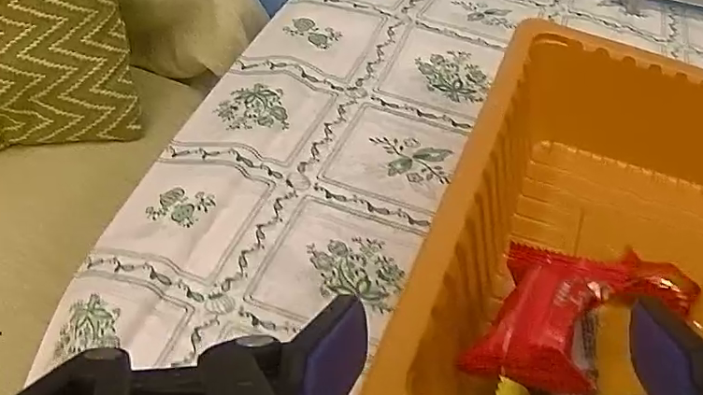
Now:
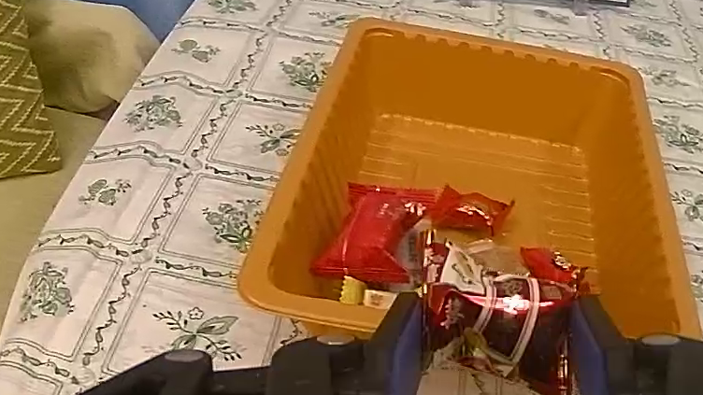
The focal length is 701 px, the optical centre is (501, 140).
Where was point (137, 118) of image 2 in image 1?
[233, 111]
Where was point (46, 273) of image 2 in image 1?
[92, 310]
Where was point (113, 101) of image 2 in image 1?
[209, 72]
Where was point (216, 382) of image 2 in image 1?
on the gripper
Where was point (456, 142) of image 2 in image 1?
[630, 186]
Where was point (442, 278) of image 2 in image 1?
moved
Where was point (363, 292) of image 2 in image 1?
out of view
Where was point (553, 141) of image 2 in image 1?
out of view
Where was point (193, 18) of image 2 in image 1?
out of view
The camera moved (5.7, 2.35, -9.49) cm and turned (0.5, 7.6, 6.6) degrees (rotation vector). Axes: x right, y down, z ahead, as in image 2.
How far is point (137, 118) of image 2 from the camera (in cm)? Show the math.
Same point in image 1: (233, 111)
Lens distortion: too large to triangulate
Depth by eye: about 46.2 cm
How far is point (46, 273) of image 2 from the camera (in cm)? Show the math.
Same point in image 1: (92, 310)
Lens distortion: too large to triangulate
Depth by eye: about 33.4 cm
